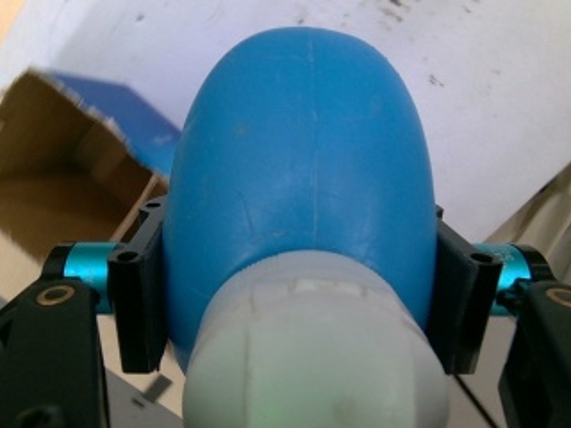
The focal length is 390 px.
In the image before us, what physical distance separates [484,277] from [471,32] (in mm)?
369

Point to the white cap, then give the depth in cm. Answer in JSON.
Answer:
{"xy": [316, 355], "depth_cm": 5.3}

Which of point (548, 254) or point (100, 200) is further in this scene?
point (548, 254)

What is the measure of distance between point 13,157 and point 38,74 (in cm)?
8.3

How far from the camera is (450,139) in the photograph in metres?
0.403

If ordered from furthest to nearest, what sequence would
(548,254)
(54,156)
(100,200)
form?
(548,254) > (100,200) > (54,156)

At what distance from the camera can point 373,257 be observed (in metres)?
0.079

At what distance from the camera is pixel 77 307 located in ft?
0.212

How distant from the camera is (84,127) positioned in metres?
0.360

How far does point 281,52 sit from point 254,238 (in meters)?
0.044

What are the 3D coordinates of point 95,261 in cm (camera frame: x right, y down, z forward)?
(-4.2, 1.0, 8.2)

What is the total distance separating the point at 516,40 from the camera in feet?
1.246

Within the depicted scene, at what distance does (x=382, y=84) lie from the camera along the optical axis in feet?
0.299

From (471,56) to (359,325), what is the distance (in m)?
0.400

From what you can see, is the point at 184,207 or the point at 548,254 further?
the point at 548,254

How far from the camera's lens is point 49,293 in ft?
0.226

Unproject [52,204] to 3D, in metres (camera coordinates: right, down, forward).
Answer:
(-0.189, -0.008, 0.297)

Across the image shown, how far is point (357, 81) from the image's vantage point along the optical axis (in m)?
0.088
